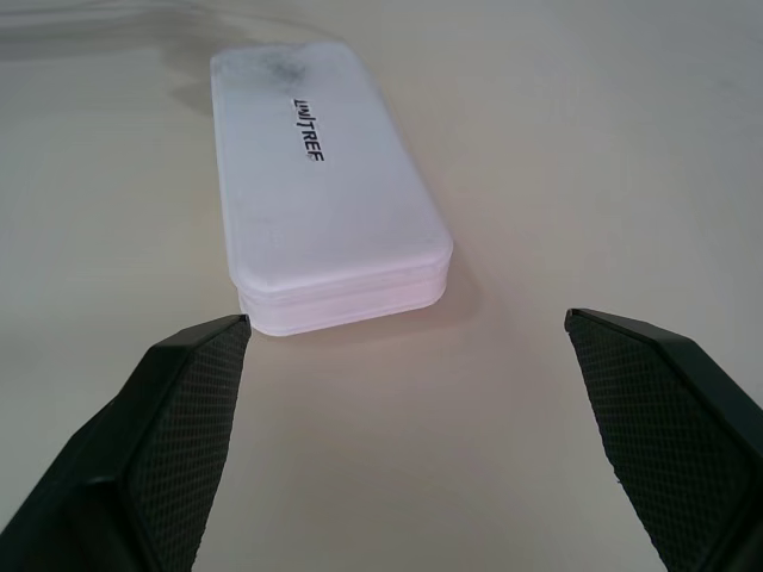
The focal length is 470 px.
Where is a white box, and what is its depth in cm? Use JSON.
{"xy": [337, 238], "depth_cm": 15.1}
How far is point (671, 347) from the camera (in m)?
0.071
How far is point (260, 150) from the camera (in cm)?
17.4
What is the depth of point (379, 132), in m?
0.186
